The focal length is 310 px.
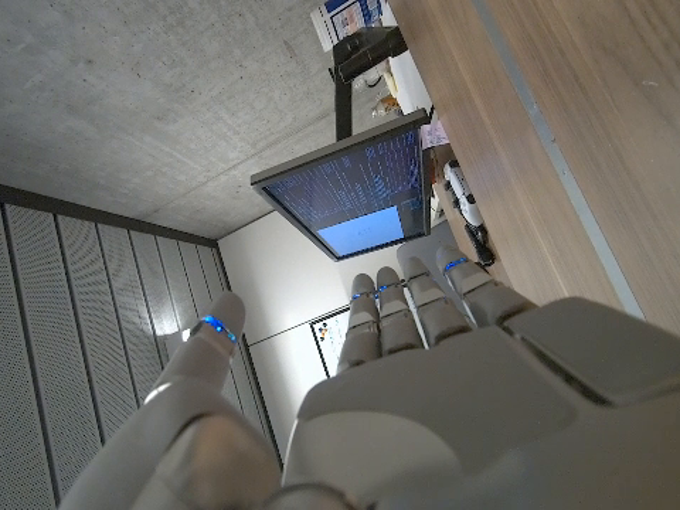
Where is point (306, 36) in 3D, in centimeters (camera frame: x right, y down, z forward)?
(-13.1, -76.5, 123.3)

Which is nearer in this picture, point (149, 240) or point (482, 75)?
point (482, 75)

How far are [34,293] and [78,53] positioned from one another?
874 mm

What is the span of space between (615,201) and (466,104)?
0.24m

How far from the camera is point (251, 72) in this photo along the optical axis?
127.7 cm

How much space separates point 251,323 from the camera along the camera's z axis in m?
2.42

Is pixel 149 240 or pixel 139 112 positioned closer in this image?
pixel 139 112

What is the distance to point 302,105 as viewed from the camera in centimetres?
156.2

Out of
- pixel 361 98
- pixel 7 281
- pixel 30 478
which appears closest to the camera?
pixel 30 478

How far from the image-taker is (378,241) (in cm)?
110.3

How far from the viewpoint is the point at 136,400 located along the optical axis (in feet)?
4.66

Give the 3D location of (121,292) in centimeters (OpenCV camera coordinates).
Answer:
(-114.8, 18.3, 158.4)

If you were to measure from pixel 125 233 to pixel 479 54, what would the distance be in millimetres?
1990

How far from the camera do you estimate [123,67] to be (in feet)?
3.46

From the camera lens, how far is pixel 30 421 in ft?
3.37

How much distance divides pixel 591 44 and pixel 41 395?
5.402 feet

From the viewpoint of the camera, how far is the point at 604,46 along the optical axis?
189mm

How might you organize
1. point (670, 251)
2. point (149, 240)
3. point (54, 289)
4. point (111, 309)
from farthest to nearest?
point (149, 240) → point (111, 309) → point (54, 289) → point (670, 251)

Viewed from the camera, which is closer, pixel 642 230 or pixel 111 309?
pixel 642 230

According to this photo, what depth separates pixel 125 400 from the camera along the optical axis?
4.490 feet

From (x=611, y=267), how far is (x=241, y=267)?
2.48 m

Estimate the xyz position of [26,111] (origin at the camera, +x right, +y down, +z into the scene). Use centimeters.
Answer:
(-107.2, -44.9, 104.5)

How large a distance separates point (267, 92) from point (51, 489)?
1.60 metres
